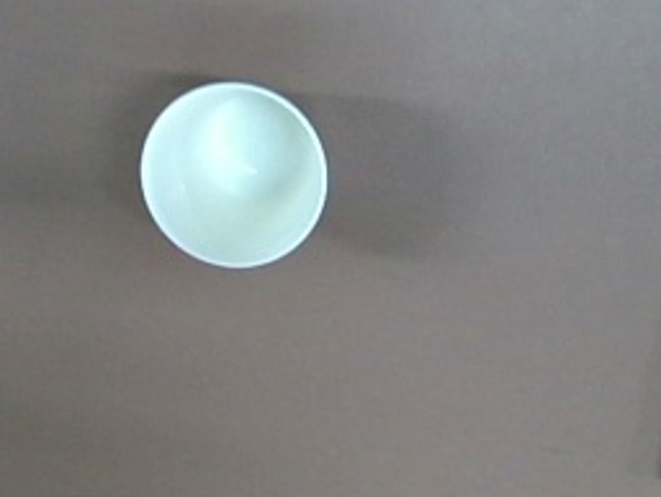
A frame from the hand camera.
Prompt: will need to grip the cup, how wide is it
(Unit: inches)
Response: 3.2 inches

